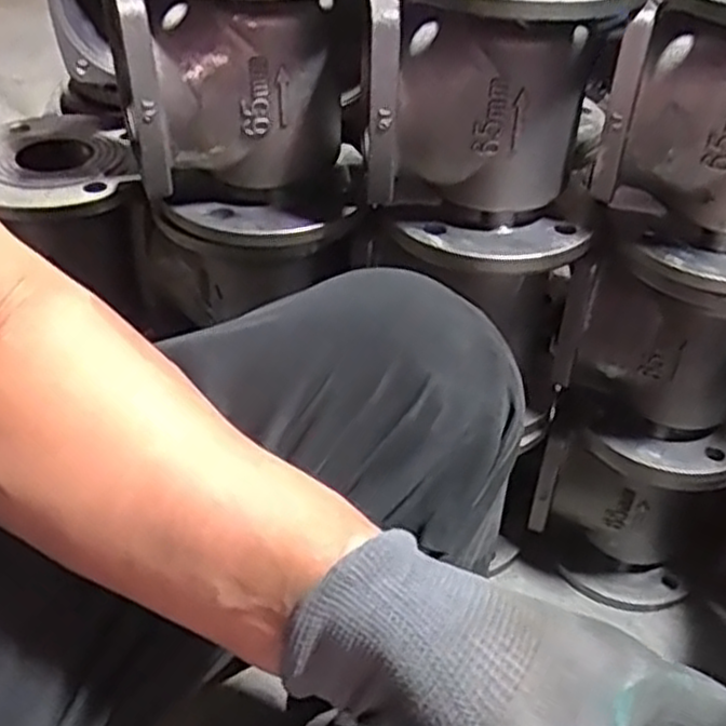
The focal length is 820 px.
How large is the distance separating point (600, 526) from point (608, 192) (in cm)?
38.8

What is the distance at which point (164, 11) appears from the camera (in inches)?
21.87

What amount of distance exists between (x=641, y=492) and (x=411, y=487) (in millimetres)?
533

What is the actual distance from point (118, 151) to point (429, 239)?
34.9 cm

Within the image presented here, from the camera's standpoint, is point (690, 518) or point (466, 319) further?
point (690, 518)

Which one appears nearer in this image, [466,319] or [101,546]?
[101,546]

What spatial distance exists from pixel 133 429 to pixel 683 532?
2.473 feet

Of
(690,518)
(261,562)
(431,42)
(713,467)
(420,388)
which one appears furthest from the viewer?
(690,518)

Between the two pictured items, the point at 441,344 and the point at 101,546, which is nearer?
the point at 101,546

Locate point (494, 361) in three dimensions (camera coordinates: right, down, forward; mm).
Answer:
(63, -1, 393)

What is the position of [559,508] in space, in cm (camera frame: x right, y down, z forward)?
(21.4, 15.9, 89.4)

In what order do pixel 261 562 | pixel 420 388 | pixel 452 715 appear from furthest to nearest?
pixel 420 388 → pixel 261 562 → pixel 452 715

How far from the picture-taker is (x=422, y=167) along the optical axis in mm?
621

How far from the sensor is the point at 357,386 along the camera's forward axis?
14.50 inches

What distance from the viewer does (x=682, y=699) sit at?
287 mm

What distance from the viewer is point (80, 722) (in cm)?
36.1

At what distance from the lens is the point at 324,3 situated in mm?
580

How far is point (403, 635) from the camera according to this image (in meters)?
0.263

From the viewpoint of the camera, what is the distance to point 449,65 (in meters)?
0.558

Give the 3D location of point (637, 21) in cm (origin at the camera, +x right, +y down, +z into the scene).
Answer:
(20.4, -25.4, 59.8)

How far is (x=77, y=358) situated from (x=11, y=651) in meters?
0.136

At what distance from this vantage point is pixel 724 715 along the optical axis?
0.299 meters

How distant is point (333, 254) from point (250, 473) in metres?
0.400
